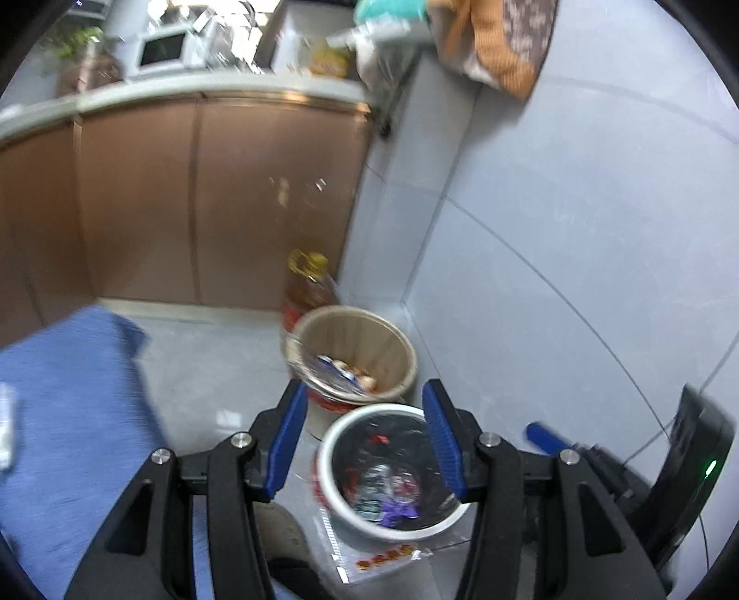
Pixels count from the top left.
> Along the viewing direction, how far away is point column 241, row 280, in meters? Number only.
0.813
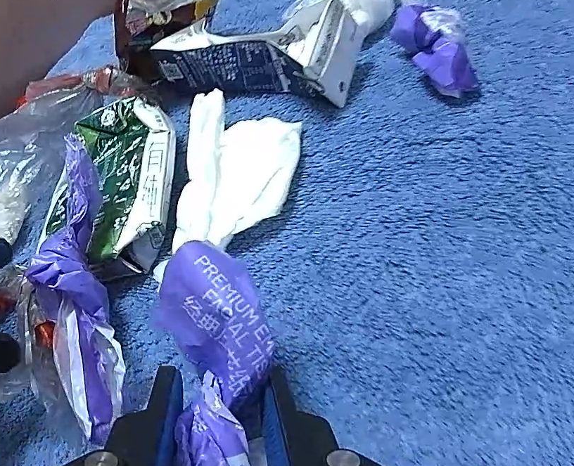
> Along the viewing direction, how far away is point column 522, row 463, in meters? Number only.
0.102
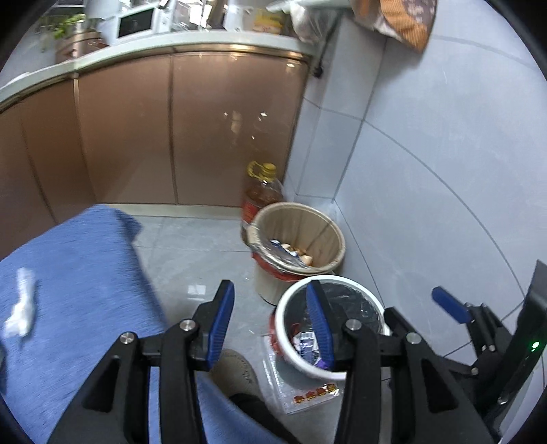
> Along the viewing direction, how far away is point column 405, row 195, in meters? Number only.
0.382
